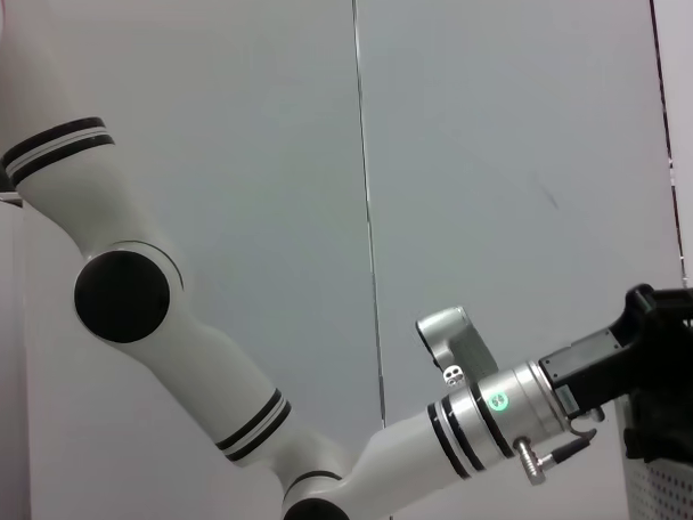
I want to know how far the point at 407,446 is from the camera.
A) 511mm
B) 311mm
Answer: A
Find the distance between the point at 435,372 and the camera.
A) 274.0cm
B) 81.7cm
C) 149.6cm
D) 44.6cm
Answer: B
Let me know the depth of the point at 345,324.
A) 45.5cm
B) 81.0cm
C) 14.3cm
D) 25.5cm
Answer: B
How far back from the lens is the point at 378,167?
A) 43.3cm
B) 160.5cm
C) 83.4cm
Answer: C
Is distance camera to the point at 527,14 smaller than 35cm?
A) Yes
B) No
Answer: B
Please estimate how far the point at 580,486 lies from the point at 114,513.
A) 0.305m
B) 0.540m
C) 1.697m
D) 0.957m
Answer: B
